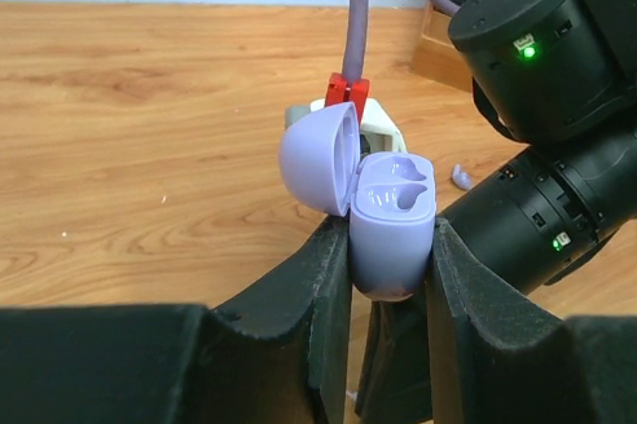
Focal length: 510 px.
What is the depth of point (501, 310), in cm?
8.0
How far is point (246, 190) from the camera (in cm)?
38.8
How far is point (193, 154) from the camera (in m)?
0.400
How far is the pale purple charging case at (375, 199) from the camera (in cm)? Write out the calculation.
Real span ≈ 4.6 cm
Endpoints: (313, 111), (425, 270)
Apparent span = sqrt((425 - 313)^2 + (270 - 111)^2) = 194 px
Distance from the camera = focal length * real span / apparent span = 510 * 4.6 / 194 = 12.1 cm
